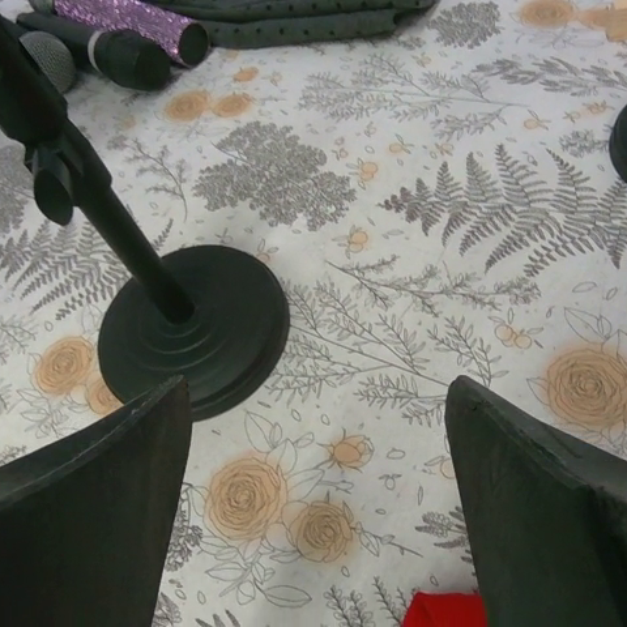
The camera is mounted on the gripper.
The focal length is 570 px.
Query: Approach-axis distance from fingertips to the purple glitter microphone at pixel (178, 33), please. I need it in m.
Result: I'd say 0.392 meters.
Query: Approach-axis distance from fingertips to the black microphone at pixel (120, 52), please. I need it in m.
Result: I'd say 0.372 meters.
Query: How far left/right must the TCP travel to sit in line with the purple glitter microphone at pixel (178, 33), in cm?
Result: For the purple glitter microphone at pixel (178, 33): 11.6 centimeters to the left.
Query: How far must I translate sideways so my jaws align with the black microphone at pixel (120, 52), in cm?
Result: Close to 16.0 centimeters to the left.
